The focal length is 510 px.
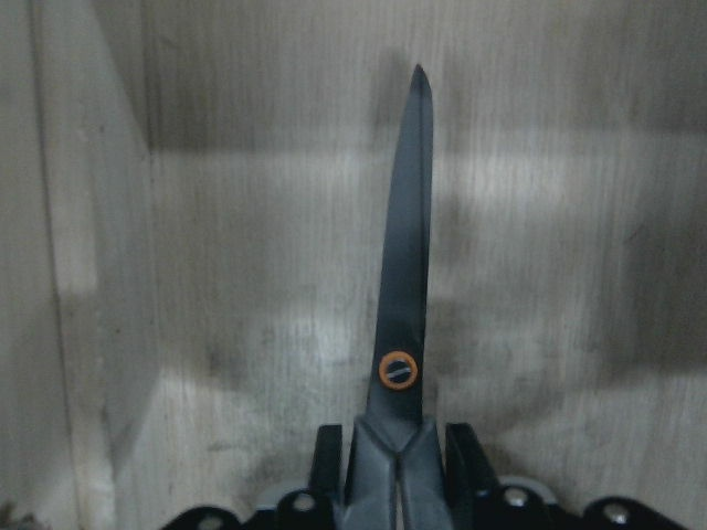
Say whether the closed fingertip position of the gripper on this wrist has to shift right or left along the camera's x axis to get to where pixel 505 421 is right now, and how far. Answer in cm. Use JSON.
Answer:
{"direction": "right", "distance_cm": 3.7}

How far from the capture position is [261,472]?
0.172m

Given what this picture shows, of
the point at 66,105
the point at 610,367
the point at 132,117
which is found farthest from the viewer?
the point at 610,367

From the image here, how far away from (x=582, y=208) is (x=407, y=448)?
3.47 inches

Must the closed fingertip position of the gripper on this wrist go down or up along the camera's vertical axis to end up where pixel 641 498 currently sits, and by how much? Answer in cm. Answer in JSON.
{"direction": "down", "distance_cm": 2.2}

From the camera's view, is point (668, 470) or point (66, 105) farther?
point (668, 470)

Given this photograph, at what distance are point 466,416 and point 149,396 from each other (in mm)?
100

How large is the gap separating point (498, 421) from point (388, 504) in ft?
0.197

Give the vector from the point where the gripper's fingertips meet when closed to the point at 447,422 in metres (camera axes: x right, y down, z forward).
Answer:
(0.018, -0.007, 0.008)

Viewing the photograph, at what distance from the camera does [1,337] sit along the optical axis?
10.3cm

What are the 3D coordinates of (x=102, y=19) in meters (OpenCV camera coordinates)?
(-0.060, -0.059, 0.122)

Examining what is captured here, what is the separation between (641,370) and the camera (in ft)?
0.545

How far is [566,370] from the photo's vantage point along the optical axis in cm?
16.6

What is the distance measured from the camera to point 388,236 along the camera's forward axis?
13.8cm

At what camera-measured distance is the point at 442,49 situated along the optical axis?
14.5cm

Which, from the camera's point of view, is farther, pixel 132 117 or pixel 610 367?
pixel 610 367

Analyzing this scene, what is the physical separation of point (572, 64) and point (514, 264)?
0.060 meters

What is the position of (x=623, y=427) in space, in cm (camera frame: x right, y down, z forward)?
(8.9, 5.4, 17.0)

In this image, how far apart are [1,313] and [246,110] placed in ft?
0.265

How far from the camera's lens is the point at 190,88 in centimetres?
14.6

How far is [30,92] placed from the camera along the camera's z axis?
0.360 ft

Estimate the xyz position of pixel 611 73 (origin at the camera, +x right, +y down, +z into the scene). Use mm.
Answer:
(74, -56, 147)

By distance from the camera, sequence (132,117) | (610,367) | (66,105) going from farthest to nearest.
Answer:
(610,367)
(132,117)
(66,105)

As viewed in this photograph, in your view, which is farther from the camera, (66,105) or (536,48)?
(536,48)

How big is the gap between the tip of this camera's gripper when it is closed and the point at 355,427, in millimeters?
31

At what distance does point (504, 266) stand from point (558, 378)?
0.138 feet

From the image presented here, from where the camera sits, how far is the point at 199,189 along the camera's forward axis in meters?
0.152
